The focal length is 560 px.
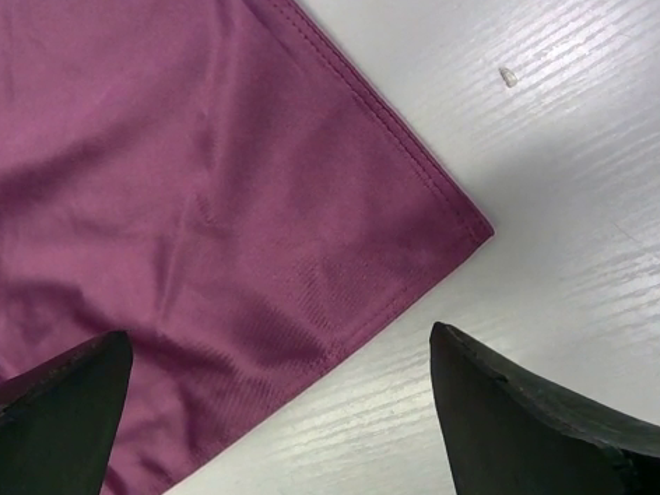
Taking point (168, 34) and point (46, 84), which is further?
point (46, 84)

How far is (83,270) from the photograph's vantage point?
0.27 metres

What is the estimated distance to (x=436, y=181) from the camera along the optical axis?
20.4cm

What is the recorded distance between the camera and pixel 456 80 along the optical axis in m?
0.20

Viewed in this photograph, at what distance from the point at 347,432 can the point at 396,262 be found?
0.259 feet

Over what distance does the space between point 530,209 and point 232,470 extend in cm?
17.9

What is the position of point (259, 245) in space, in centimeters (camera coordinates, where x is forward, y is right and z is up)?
(23.2, -3.0, 0.1)

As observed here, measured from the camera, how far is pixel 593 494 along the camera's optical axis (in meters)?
0.07

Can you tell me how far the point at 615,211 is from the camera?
0.19m

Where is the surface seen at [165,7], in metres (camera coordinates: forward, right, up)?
(0.226, -0.068, 0.099)

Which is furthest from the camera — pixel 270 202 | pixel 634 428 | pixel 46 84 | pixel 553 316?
pixel 46 84

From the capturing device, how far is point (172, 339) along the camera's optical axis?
25.6 cm

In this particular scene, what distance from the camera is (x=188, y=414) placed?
26.2 centimetres

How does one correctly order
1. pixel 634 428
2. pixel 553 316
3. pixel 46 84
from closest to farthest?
pixel 634 428, pixel 553 316, pixel 46 84

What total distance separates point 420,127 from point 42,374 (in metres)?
0.15

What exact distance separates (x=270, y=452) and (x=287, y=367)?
0.148 ft

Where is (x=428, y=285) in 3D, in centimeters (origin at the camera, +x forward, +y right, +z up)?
(21.2, 3.7, -1.5)

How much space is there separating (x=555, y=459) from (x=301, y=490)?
0.19 meters

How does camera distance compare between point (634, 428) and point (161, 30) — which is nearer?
point (634, 428)

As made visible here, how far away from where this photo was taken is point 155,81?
0.767 ft

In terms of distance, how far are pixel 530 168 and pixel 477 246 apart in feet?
0.11

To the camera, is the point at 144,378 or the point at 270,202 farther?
the point at 144,378

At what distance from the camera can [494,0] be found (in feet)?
0.62
